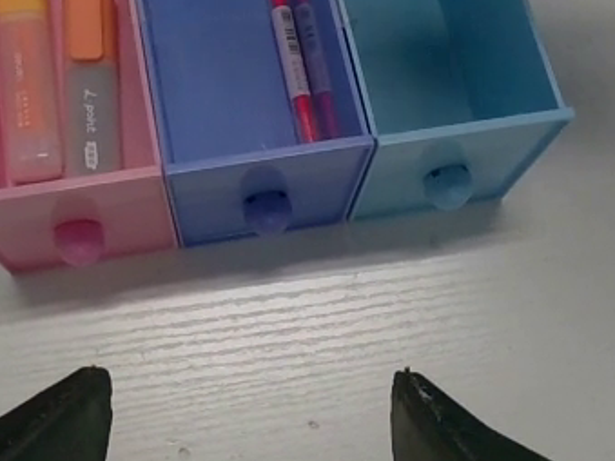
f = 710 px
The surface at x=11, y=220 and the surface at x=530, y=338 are 0.218 meters apart.
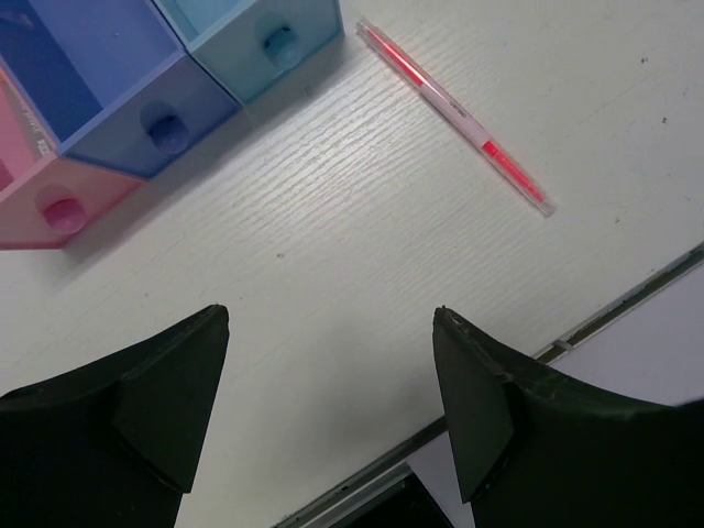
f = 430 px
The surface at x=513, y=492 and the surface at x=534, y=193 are 0.197 meters apart.
